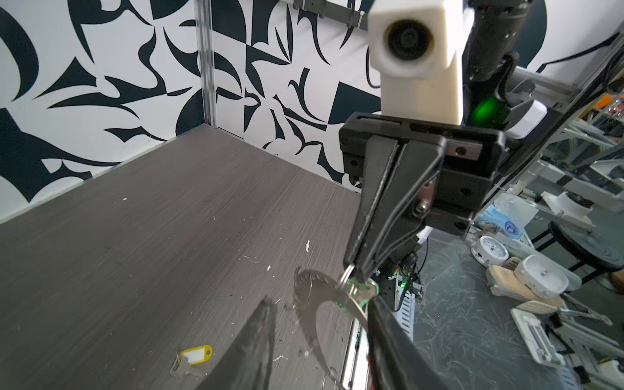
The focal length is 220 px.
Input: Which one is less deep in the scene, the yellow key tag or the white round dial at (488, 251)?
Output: yellow key tag
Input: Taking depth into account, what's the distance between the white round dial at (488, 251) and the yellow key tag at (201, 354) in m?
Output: 0.755
